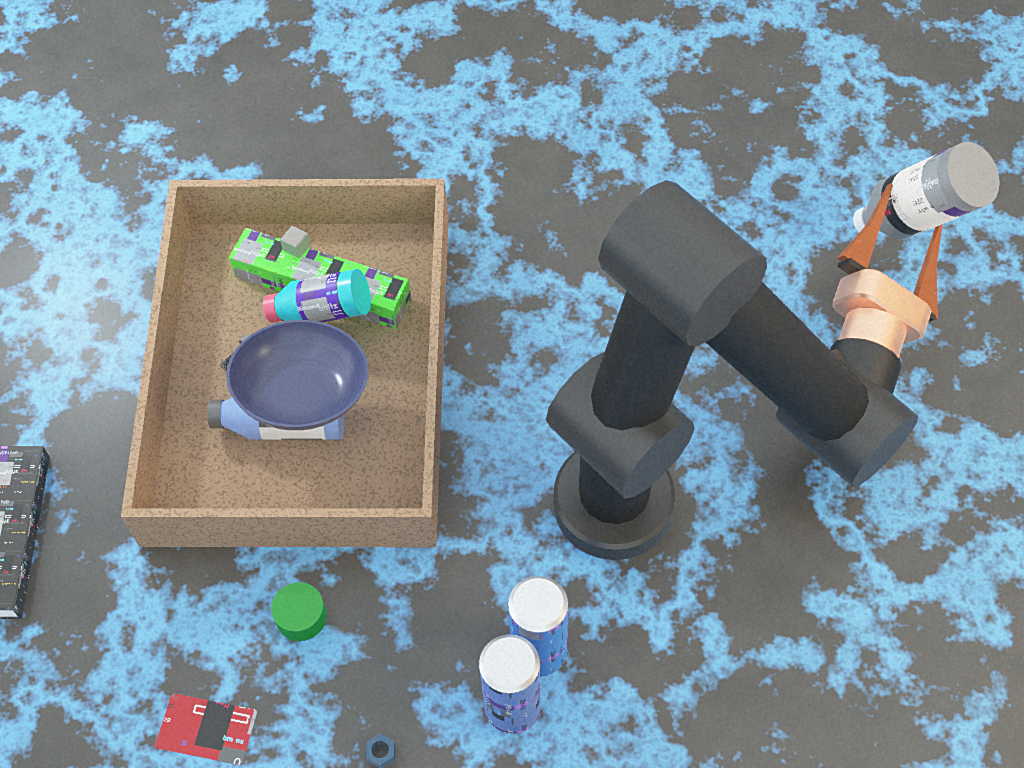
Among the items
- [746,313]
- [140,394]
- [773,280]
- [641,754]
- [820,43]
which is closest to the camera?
[746,313]

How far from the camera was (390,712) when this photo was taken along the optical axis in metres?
1.459

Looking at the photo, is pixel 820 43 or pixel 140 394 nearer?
pixel 140 394

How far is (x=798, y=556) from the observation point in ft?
5.003

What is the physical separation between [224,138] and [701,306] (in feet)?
2.658

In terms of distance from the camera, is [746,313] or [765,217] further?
[765,217]

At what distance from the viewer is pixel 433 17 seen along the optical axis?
187.5 cm

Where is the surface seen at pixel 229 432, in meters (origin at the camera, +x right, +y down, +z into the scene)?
(-0.295, 0.051, 1.604)

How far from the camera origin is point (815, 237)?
5.601 ft

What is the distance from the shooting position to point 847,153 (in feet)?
5.780

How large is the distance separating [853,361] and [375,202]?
0.553m

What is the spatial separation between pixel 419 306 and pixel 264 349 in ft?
0.620

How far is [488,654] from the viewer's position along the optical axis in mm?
1344

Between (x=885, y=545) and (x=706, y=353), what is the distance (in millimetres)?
277

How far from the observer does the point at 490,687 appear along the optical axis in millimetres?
1337

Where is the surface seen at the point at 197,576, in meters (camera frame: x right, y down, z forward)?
(-0.313, 0.192, 1.530)

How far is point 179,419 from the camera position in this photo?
1.612 meters
